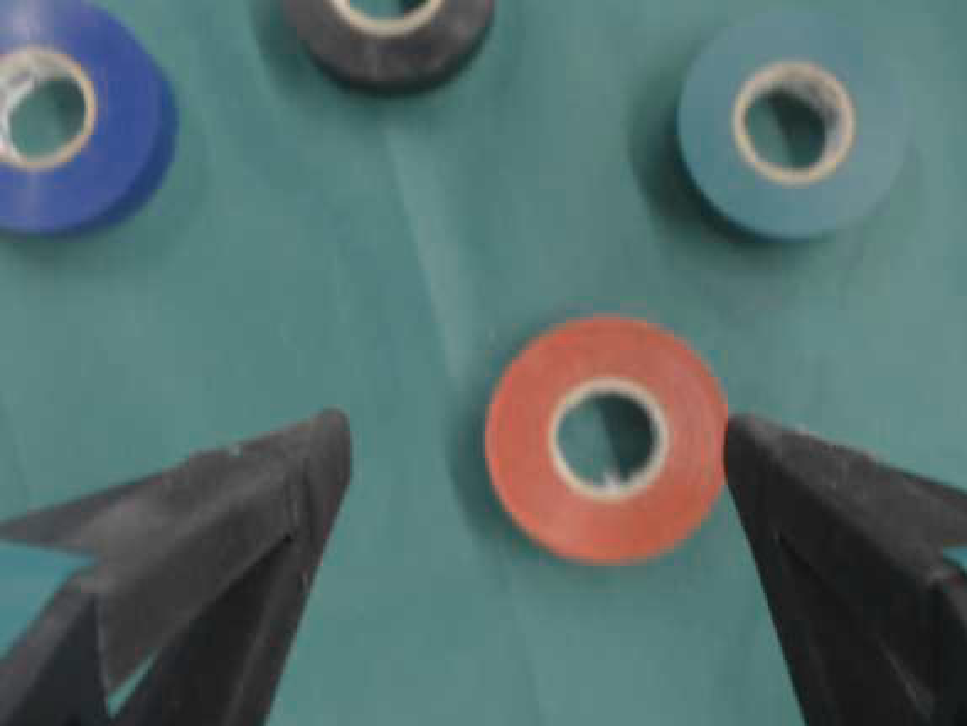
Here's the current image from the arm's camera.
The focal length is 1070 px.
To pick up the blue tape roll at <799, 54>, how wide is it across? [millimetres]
72 mm
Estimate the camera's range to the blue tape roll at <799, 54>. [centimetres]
33.6 cm
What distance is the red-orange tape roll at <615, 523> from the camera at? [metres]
0.321 m
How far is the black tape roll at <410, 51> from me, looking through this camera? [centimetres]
33.0 cm
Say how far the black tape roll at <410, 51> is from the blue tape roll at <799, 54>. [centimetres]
12.2 cm
